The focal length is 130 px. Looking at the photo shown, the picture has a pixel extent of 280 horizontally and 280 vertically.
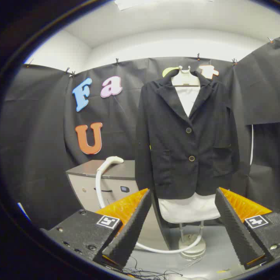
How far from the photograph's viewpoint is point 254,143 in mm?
736

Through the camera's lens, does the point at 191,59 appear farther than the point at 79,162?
No

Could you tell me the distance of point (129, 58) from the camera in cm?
98.8

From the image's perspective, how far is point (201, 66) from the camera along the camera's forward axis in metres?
0.891

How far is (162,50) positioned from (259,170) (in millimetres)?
1603

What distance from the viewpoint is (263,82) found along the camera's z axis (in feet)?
1.492

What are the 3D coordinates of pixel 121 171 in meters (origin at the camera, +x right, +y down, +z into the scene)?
(-0.107, 0.189, 0.662)

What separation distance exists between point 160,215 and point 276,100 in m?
1.084

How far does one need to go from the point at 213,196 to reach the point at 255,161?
737 mm

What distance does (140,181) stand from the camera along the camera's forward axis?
509 mm

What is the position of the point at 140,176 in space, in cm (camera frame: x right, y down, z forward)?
(-0.5, 17.2, 50.9)

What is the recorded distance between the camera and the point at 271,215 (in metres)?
0.034

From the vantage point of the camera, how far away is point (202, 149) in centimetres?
45.4

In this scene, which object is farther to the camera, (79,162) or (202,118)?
(79,162)

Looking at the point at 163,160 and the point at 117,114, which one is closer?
the point at 163,160

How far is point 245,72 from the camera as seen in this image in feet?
2.091

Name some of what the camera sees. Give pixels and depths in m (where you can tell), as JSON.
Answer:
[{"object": "white garment", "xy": [189, 208], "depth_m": 0.449}, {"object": "grey cabinet", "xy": [104, 183], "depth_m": 0.592}, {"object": "dark jacket", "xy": [187, 140], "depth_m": 0.464}, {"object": "stand", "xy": [192, 249]}]

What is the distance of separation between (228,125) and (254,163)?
29.18 inches
